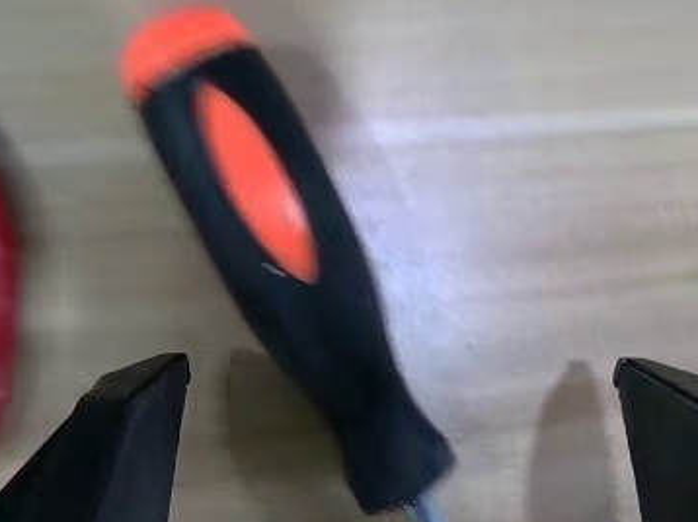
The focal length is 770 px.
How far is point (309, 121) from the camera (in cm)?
13.3
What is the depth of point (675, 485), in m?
0.104
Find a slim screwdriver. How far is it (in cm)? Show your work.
Position in the image: (295, 293)
Opposite edges: (269, 353), (378, 298)
Size in pixels = sqrt((378 - 269)**2 + (353 - 298)**2) = 122 px
Physical size ~ 1.9 cm
Depth = focal length * physical size / size in pixels = 770 * 1.9 / 122 = 12.0 cm
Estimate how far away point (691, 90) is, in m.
0.137
